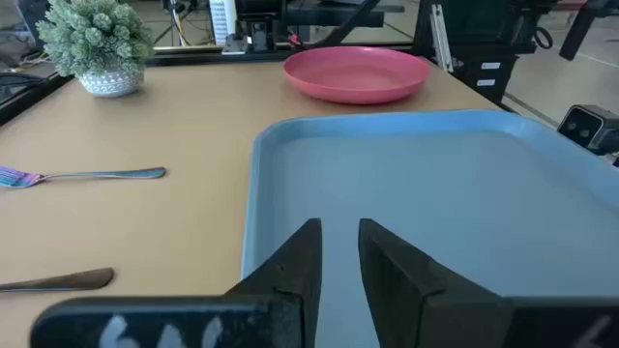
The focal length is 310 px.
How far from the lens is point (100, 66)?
478 millimetres

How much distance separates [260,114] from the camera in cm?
45.0

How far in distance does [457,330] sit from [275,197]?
25.2 centimetres

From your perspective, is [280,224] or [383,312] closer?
[383,312]

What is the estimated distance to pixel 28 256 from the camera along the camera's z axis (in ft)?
0.781

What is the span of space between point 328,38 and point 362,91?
12.56 inches

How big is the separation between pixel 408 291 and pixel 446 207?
24.1 centimetres

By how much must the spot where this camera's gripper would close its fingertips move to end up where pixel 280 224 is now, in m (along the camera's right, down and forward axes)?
(-0.037, 0.021, 0.155)

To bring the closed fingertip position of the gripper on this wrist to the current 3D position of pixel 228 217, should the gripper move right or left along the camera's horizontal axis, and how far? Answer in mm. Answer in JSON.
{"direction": "left", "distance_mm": 84}

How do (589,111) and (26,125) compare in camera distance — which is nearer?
(589,111)

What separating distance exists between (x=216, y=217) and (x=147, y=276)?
2.80 inches

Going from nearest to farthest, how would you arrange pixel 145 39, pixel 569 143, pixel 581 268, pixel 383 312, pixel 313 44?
pixel 383 312, pixel 581 268, pixel 569 143, pixel 145 39, pixel 313 44

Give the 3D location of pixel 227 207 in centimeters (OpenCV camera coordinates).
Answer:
(-7.7, 2.8, 28.7)

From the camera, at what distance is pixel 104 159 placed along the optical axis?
0.354m

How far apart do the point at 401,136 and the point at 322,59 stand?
0.301 m

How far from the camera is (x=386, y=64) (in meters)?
0.590

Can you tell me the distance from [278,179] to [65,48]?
15.76 inches

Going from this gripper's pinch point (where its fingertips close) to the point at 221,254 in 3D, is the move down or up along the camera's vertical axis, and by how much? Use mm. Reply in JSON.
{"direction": "down", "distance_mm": 41}

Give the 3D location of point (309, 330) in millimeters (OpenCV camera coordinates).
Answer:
(-1, 32, 66)

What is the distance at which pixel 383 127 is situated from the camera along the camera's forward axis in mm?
388

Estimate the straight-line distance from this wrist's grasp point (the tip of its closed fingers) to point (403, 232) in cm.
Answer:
16.5

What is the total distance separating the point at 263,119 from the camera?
1.437ft

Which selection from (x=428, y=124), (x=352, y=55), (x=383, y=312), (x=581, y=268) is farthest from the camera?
(x=352, y=55)

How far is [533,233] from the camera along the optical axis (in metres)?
0.256

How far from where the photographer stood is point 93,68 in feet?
1.555

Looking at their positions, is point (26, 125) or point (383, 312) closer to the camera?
point (383, 312)

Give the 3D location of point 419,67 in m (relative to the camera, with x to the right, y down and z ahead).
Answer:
(0.182, -0.187, 0.530)
